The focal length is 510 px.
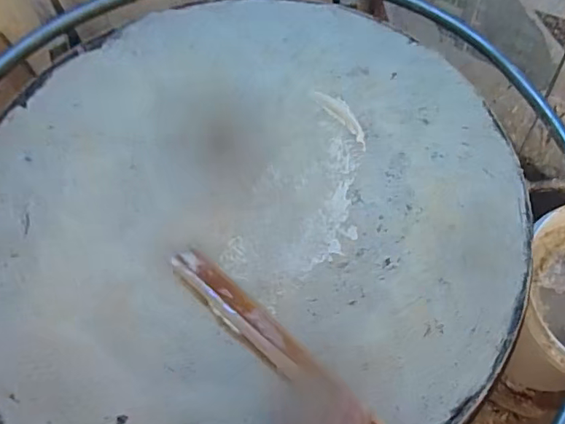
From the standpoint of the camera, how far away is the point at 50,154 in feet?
2.222

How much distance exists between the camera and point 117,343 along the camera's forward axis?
56.0 centimetres

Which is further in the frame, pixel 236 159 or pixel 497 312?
pixel 236 159

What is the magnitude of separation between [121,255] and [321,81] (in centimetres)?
31.4

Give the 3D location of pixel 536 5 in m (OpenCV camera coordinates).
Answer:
(0.395, -0.319, 0.776)

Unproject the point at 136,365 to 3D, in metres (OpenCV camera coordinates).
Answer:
(-0.143, 0.160, 0.548)

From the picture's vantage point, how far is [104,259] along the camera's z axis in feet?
1.974

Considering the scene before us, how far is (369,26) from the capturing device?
0.705 m

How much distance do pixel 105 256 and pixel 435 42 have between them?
26.56 inches

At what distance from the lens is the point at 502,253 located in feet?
1.754

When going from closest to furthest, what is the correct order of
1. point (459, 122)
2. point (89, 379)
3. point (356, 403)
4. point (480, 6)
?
point (356, 403)
point (89, 379)
point (459, 122)
point (480, 6)

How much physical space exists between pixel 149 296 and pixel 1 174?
0.238 m

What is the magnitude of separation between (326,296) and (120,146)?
0.308 m

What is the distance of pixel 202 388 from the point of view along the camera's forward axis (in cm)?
52.7

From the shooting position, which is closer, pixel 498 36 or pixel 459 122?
pixel 459 122

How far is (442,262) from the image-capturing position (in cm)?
54.3

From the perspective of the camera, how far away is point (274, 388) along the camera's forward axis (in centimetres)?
50.3

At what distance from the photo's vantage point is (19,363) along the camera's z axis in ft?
1.869

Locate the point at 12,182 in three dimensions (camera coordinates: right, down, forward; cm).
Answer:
(-29.4, -2.6, 66.5)

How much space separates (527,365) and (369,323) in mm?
575

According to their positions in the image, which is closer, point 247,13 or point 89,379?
point 89,379

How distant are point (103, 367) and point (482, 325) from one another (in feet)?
1.293

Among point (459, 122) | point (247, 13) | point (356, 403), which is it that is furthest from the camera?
point (247, 13)
